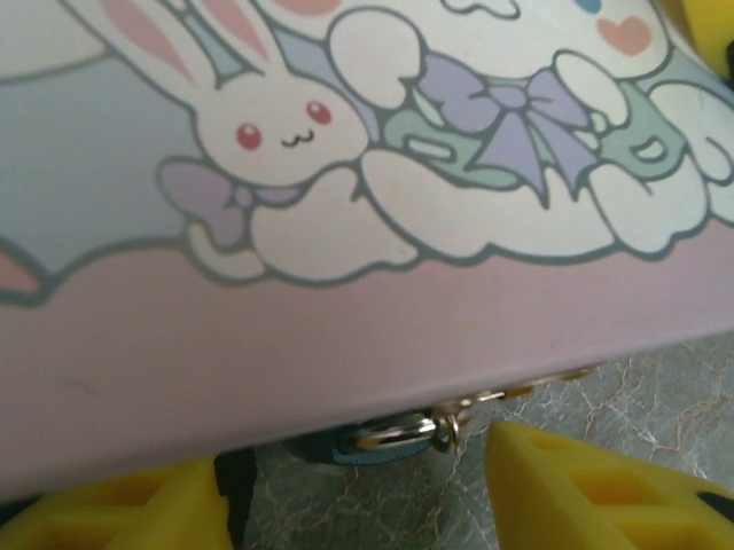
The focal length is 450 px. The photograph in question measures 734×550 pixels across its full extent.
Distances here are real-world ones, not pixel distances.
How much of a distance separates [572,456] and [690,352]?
10.4cm

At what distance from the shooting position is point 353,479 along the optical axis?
10.1 centimetres

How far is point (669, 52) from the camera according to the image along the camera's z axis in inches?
2.32

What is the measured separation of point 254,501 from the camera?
0.093 metres

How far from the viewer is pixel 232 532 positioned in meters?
0.081

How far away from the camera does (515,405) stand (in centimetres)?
12.0

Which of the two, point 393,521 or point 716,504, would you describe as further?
point 393,521

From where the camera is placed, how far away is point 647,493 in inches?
2.55

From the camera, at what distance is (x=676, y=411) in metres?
0.137

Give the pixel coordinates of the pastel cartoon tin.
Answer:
(344, 229)

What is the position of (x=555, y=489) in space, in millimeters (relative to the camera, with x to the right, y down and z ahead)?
(28, 30, 64)

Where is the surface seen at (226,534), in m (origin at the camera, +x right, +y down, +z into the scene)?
(-0.024, 0.045, 0.078)

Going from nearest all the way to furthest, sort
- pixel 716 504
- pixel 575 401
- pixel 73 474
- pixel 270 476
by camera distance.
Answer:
pixel 73 474, pixel 716 504, pixel 270 476, pixel 575 401

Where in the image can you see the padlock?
[383, 441]

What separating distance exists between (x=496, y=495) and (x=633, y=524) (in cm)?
3.3

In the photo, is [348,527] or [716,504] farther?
[348,527]

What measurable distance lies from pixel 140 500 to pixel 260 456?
0.094ft

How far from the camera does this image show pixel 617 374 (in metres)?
0.134

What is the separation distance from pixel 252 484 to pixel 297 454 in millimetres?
11
